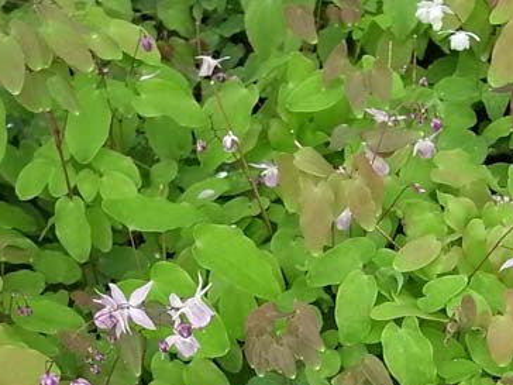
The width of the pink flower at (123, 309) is 3cm.
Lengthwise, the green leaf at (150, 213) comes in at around 5cm.
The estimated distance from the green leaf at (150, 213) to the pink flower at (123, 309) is 11cm.
